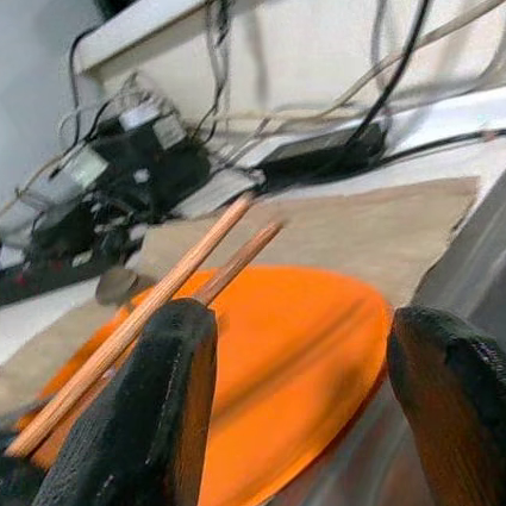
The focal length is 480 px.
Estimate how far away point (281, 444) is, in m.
0.202
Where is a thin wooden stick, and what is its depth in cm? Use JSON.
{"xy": [123, 336], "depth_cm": 14.2}
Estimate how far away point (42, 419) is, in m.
0.144
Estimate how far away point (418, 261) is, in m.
0.297
